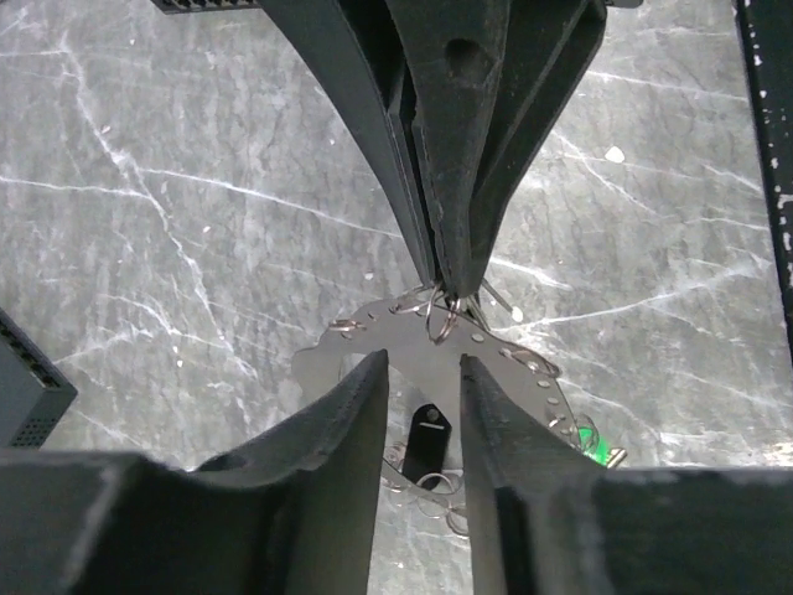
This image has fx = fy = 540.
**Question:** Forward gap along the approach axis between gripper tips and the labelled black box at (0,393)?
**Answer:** Approx. 9.6 centimeters.

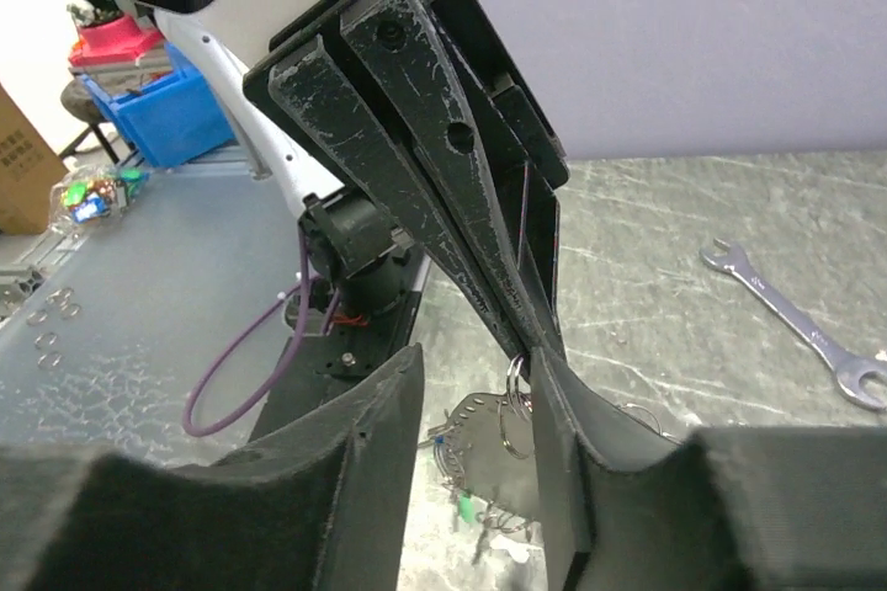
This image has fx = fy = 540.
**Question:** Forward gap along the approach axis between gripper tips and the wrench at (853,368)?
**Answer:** Approx. 16.1 centimeters.

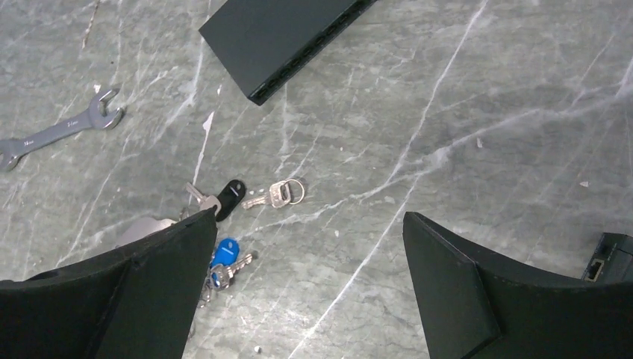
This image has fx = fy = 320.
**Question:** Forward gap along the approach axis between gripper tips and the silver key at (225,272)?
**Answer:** Approx. 4.9 centimeters.

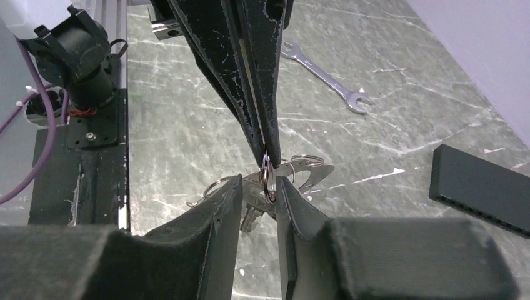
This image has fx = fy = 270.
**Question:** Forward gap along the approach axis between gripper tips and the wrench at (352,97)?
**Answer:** Approx. 33.1 centimeters.

